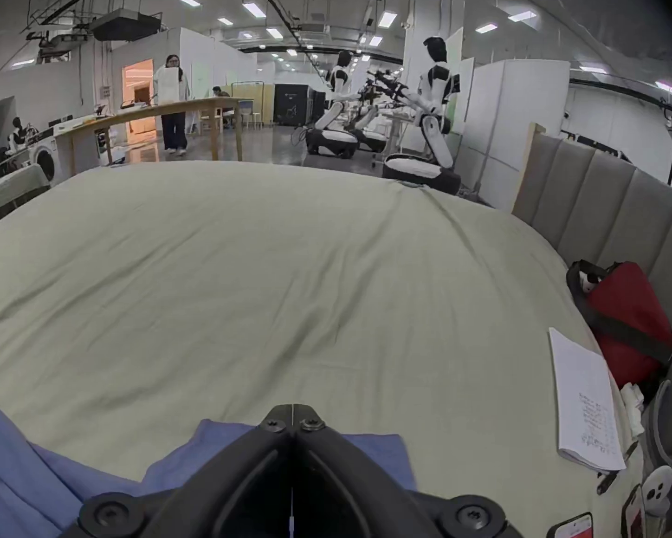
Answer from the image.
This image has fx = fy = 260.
Q: distance between pixel <458, 281> and pixel <413, 190>, in metres? Tell me briefly. Best guess: 0.54 meters.
please estimate depth for pixel <320, 95>
Answer in metres. Tell me briefly. I'd estimate 7.04 meters.
How far from the camera would you say pixel <255, 64> is, in metres? Tell me briefly. 5.84 meters from the camera.
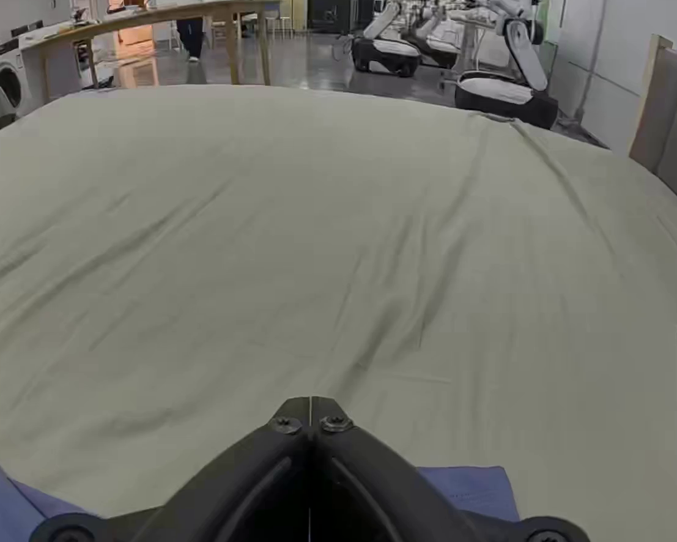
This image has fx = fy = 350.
Q: distance between pixel <401, 43> and pixel <312, 445>, in metres? Tell me briefly. Best guess: 3.91 meters.
please estimate depth for pixel <158, 344>
Answer in metres. Tell me briefly. I'd estimate 0.25 meters.
How far from the camera would you say pixel <591, 95> is, in metres? Tell me briefly. 2.25 meters from the camera.
